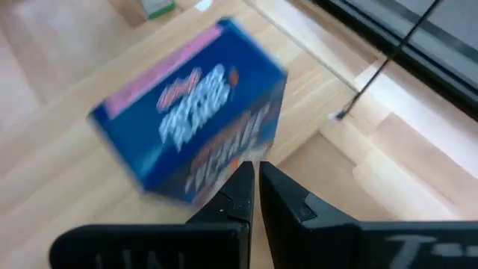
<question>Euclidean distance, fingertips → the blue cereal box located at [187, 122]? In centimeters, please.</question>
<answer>4.0 cm</answer>
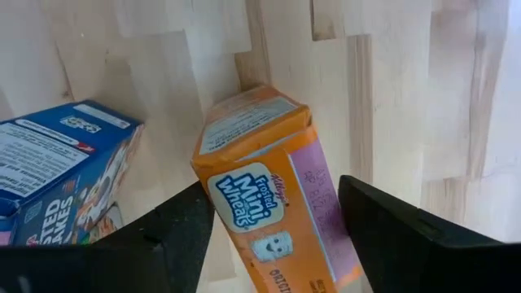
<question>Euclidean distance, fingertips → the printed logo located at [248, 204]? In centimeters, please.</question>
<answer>2.7 cm</answer>
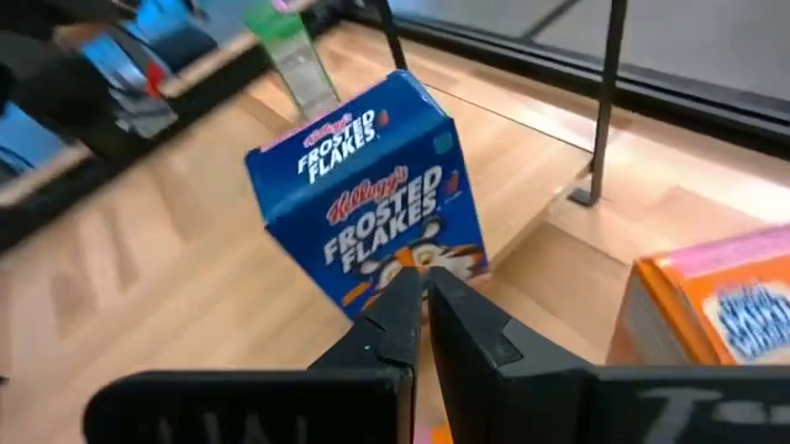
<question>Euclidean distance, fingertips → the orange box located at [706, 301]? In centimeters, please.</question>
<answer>7.9 cm</answer>
